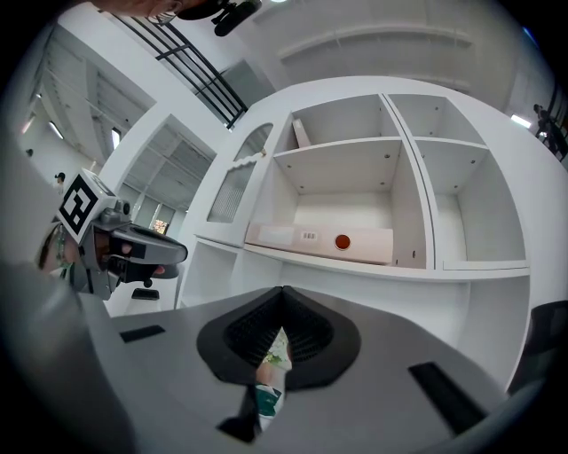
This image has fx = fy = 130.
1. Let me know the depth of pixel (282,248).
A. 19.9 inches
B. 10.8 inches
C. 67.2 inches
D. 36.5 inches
B. 10.8 inches
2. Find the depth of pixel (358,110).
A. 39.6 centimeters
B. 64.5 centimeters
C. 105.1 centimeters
A. 39.6 centimeters
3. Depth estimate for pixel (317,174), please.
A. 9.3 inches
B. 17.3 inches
B. 17.3 inches
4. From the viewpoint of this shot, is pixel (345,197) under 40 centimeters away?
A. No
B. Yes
A. No
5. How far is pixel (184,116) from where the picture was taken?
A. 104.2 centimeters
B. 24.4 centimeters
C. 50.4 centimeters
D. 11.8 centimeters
A. 104.2 centimeters
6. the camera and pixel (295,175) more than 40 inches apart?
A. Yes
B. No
B. No
